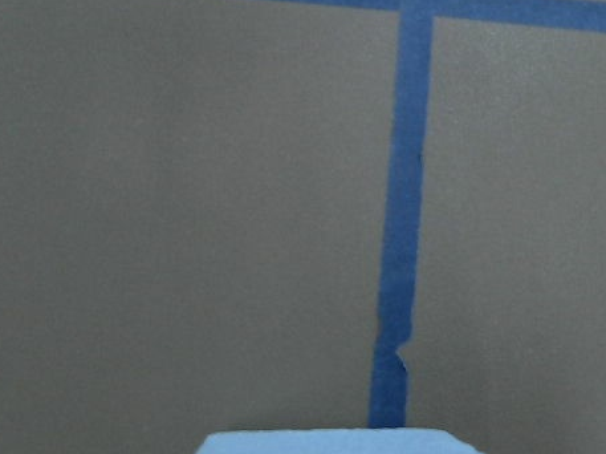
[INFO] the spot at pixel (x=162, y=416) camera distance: 161 millimeters
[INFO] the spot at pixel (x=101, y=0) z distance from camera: 182 millimeters
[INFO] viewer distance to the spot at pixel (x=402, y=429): 156 millimeters
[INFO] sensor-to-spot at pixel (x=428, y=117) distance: 180 millimeters
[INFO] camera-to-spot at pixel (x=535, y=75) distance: 184 millimeters
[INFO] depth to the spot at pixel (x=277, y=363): 165 millimeters
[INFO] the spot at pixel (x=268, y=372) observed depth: 165 millimeters
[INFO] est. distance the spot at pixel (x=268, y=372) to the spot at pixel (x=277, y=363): 4 millimeters
